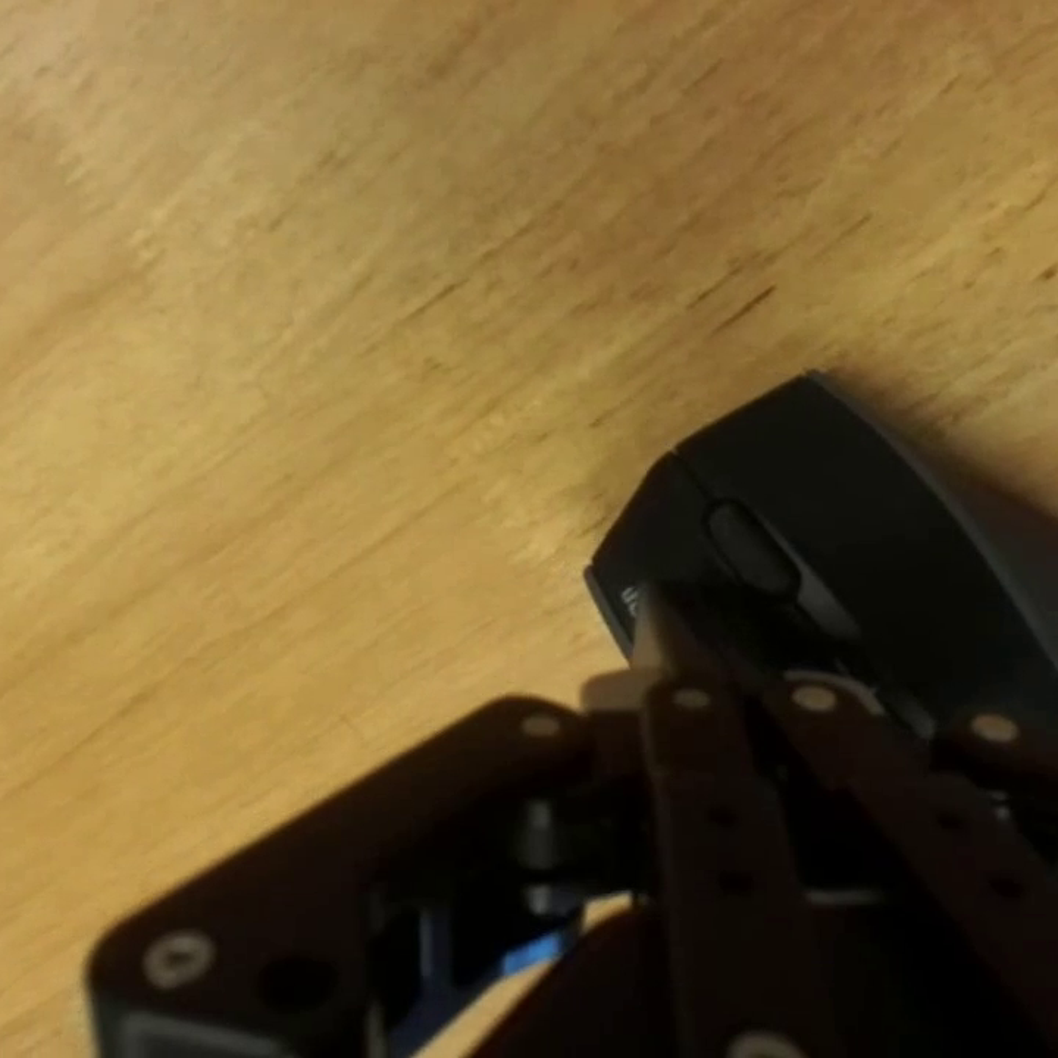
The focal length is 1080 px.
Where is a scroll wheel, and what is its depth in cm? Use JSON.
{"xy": [754, 547], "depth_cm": 16.9}
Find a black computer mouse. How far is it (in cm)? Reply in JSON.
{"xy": [901, 565], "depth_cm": 16.3}
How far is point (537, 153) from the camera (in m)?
0.183
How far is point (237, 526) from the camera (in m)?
0.213
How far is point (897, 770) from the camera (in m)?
0.106
